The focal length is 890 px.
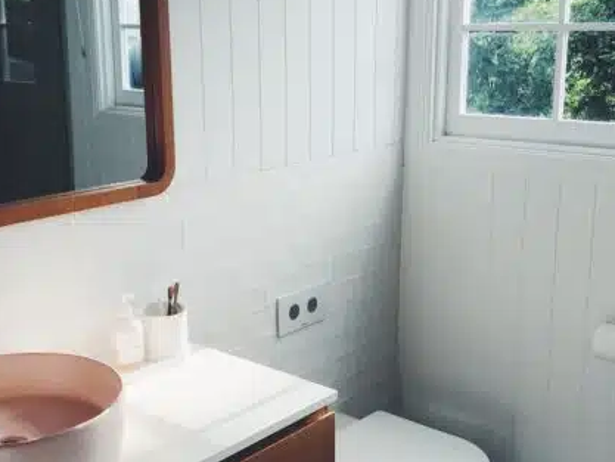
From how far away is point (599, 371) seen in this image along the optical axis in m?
2.32

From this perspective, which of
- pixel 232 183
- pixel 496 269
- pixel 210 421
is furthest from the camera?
pixel 496 269

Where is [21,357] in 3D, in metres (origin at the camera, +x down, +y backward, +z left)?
(0.22, -1.56, 0.51)

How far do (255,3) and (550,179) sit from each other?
2.87 ft

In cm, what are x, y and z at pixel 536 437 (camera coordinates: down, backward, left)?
(57, -248, -63)

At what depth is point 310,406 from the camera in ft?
5.32

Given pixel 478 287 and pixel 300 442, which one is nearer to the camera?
pixel 300 442

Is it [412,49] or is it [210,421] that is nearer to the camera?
[210,421]

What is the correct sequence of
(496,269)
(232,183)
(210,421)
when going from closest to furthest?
1. (210,421)
2. (232,183)
3. (496,269)

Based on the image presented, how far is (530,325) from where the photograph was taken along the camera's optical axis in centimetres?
242

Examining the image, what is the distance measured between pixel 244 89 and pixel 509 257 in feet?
2.87

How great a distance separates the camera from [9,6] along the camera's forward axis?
161 centimetres

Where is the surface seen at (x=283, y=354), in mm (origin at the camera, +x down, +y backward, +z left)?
(321, -2310, 61)

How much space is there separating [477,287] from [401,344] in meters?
0.35

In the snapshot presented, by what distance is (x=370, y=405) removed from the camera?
268 centimetres

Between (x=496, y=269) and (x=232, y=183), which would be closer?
(x=232, y=183)

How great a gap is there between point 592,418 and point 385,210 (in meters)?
0.79

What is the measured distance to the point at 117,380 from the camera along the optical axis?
1.49m

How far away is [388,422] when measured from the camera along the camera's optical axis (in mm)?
2449

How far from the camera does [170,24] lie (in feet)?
6.07

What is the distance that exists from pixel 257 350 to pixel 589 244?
88 cm

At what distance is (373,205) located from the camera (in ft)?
8.27

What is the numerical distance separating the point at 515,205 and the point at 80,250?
1182 millimetres
